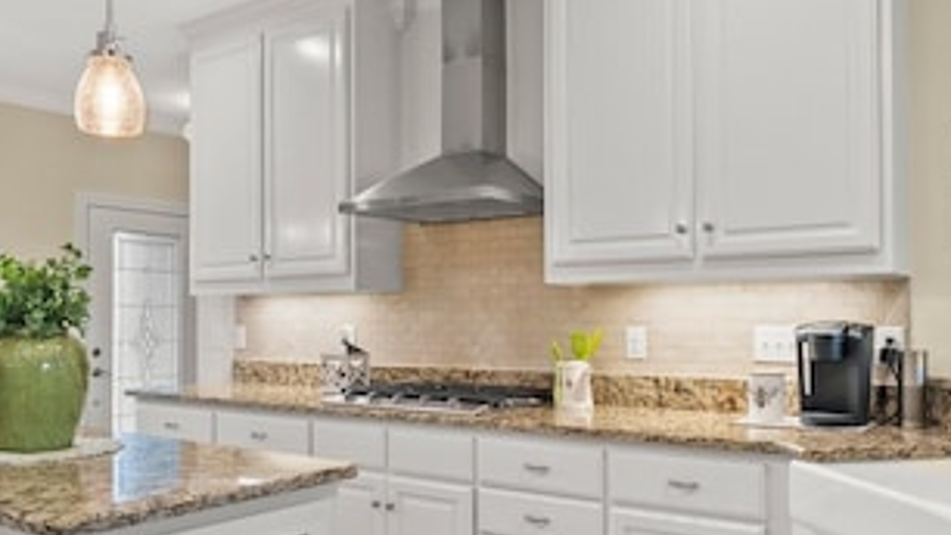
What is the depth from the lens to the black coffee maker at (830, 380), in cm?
258.6
